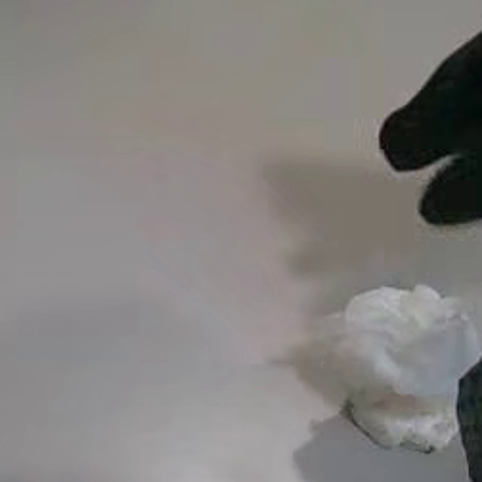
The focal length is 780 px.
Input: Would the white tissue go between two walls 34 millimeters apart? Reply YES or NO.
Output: NO
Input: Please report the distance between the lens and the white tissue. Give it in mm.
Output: That's 241 millimeters.
